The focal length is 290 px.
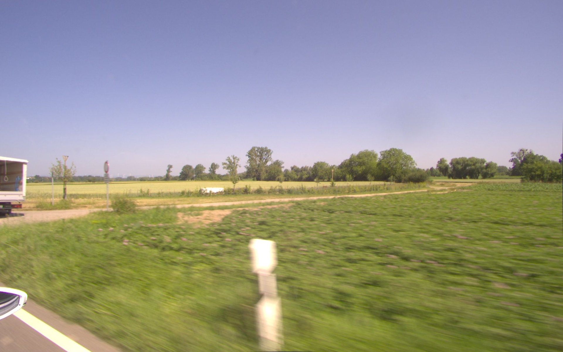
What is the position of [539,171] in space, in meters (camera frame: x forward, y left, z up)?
(64.61, -57.71, 2.08)

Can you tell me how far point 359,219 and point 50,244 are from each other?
374 inches

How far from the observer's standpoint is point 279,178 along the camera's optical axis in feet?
159

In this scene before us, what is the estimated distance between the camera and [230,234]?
28.7ft

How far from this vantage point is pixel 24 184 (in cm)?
1484

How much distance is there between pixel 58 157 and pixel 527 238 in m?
32.6

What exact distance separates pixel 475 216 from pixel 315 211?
24.9 ft

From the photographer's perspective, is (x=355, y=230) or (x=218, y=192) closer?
(x=355, y=230)

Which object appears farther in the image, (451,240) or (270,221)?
(270,221)

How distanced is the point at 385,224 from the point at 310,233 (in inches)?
143

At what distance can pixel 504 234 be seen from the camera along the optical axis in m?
8.31

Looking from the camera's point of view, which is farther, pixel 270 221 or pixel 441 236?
pixel 270 221

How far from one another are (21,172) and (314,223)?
1610cm

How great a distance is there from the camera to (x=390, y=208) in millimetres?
17105

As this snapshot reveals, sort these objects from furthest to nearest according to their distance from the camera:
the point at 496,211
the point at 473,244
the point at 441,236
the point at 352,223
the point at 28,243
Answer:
the point at 496,211 → the point at 352,223 → the point at 441,236 → the point at 473,244 → the point at 28,243

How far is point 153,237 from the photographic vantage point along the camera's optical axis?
6.84 m

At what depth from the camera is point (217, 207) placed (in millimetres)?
20499

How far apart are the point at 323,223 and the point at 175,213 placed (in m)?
9.46

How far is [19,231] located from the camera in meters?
7.11

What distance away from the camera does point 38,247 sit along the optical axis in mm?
5395

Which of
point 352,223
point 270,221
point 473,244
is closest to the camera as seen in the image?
point 473,244

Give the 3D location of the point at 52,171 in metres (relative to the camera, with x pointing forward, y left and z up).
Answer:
(26.08, 20.78, 0.88)

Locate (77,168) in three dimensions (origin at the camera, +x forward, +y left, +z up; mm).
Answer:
(27077, 19201, 1183)
